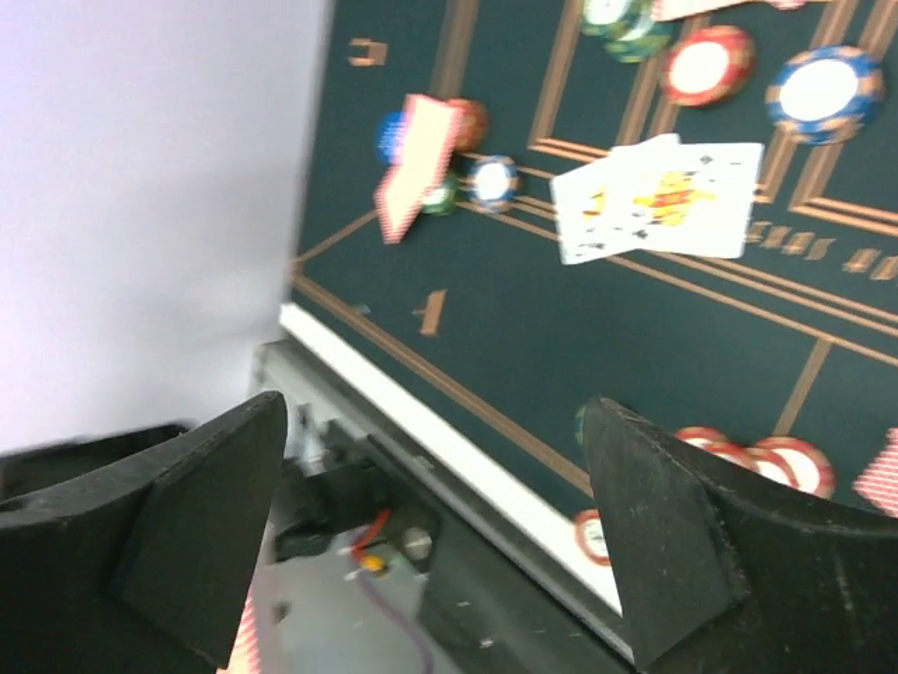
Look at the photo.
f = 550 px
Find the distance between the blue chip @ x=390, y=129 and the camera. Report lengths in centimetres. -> ~52.1 centimeters
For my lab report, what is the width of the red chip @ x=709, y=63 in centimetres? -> ~4.6 centimeters
